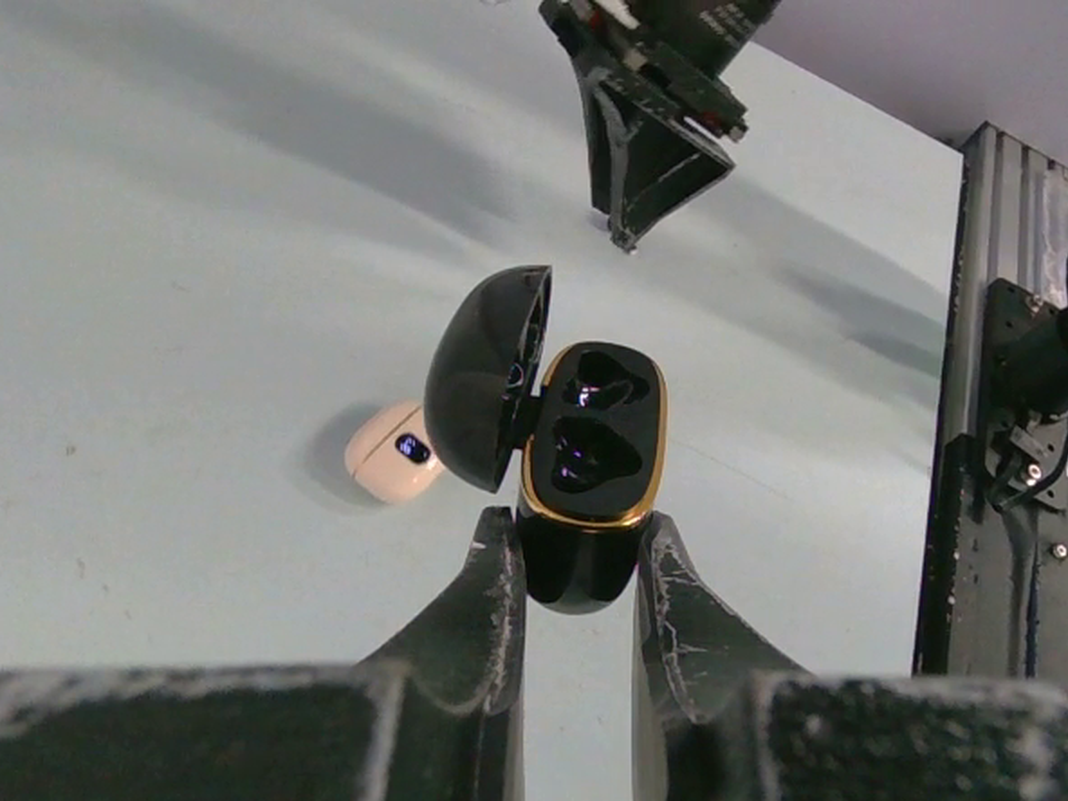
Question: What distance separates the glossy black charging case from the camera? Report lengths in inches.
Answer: 5 inches.

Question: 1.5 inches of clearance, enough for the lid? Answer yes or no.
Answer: Yes.

